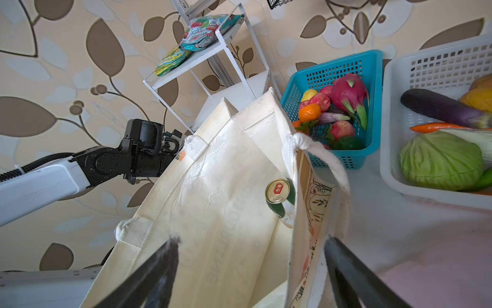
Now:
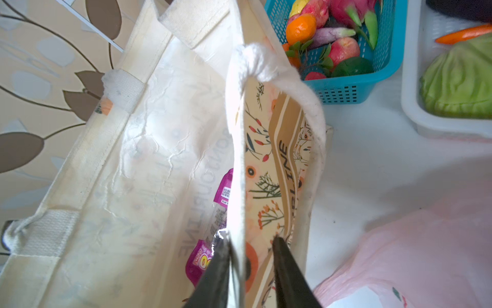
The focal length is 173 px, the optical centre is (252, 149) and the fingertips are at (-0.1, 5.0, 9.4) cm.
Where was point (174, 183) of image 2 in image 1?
[209, 215]
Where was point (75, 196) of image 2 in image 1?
[153, 211]
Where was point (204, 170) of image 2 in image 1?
[232, 209]
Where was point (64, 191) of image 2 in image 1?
[148, 206]
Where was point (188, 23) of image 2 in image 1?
[245, 119]
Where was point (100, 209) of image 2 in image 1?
[164, 223]
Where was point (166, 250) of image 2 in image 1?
[200, 268]
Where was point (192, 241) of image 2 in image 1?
[216, 270]
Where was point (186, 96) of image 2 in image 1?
[230, 153]
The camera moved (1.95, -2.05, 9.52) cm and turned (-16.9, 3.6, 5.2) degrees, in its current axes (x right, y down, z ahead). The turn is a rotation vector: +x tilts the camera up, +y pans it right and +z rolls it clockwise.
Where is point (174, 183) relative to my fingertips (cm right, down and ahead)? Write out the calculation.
Match in image 1: (209, 215)
Lens distortion: small
Without the rotation = (209, 215) rotated by (16.9, -3.6, -5.2) degrees = (204, 166)
Disparity in x = 204 - 174 = 30 px
Pixels from centre = 204 - 252 = -48 px
Depth = (focal length × move right - pixels from centre × move ahead) / disparity = (173 × 1.95 - (-48) × 9.52) / 30 = (337.35 - (-456.96)) / 30 = 794.31 / 30 = 26.5 cm
Right of the camera ≈ -12.0 cm
Down from the camera ≈ 4.8 cm
Offset = (right, down, depth) - fingertips = (-12.0, 4.8, 26.5) - (-0.1, 5.0, 9.4) = (-11.9, -0.2, 17.1) cm
Would closing now pinch that exact spot? no
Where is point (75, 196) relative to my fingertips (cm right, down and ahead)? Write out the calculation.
Match in image 1: (153, 211)
Lens distortion: small
Without the rotation = (153, 211) rotated by (16.9, -3.6, -5.2) degrees = (149, 168)
Disparity in x = 149 - 75 = 74 px
Pixels from centre = 149 - 252 = -103 px
Depth = (focal length × move right - pixels from centre × move ahead) / disparity = (173 × 1.95 - (-103) × 9.52) / 74 = (337.35 - (-980.56)) / 74 = 1317.91 / 74 = 17.8 cm
Right of the camera ≈ -18.3 cm
Down from the camera ≈ 4.5 cm
Offset = (right, down, depth) - fingertips = (-18.3, 4.5, 17.8) - (-0.1, 5.0, 9.4) = (-18.2, -0.5, 8.4) cm
Would closing now pinch that exact spot? no
